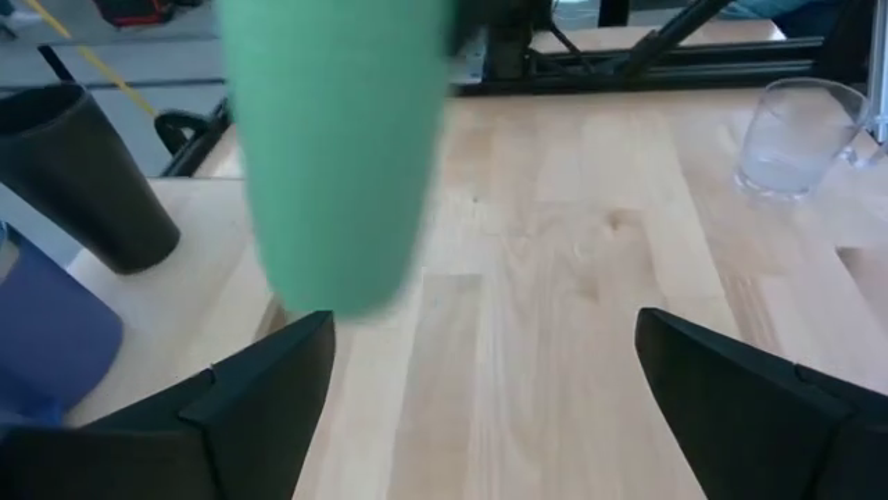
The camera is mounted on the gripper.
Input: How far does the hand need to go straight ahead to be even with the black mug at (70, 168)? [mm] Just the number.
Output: 187
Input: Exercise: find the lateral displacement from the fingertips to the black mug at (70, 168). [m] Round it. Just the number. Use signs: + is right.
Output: -0.25
